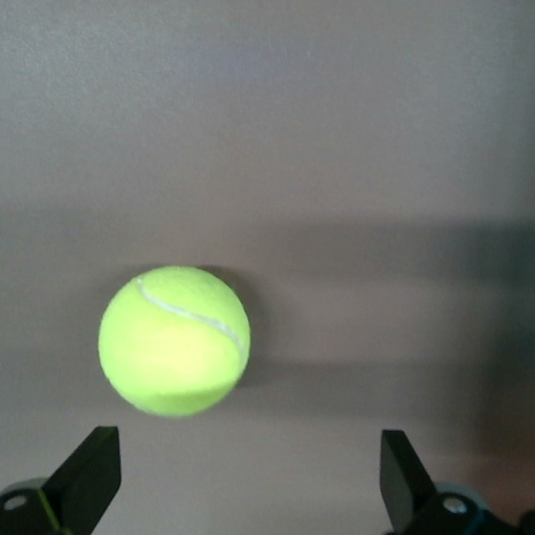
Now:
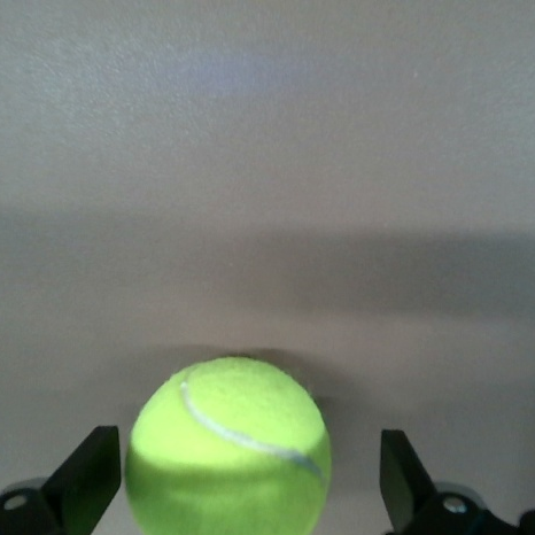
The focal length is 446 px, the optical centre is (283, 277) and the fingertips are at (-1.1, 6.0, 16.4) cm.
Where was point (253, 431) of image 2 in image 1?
[187, 306]
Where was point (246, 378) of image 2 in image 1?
[184, 275]
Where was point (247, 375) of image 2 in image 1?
[185, 274]
